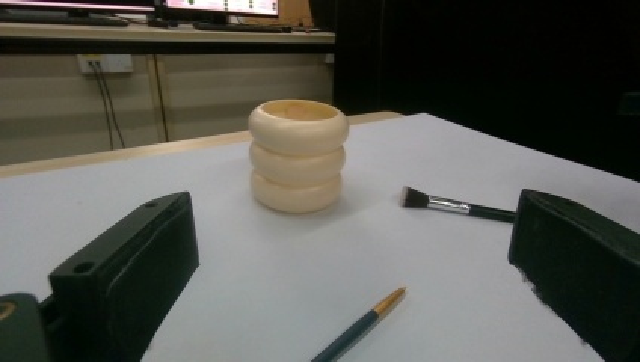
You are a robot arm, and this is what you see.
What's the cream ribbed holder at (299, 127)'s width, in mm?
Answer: Around 96mm.
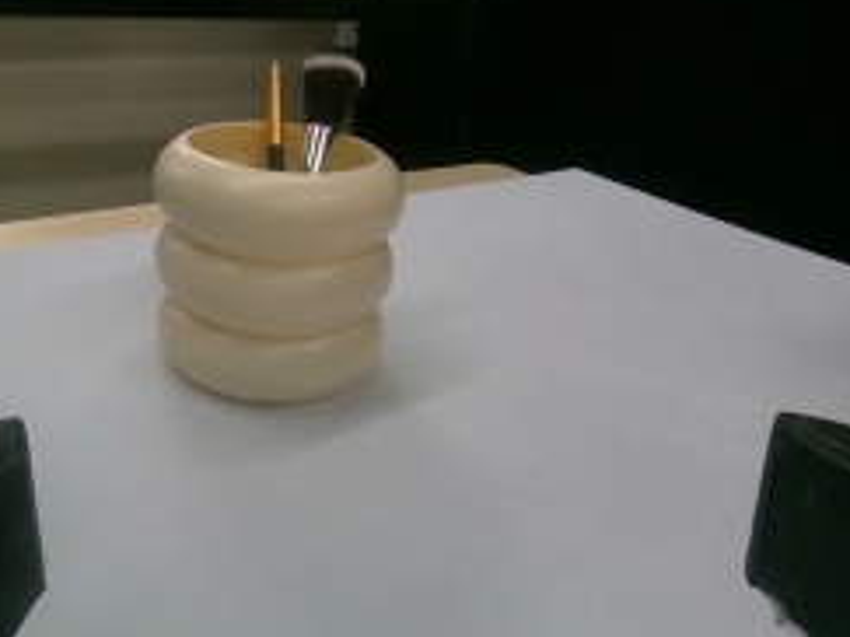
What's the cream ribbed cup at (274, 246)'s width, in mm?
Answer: Around 94mm.
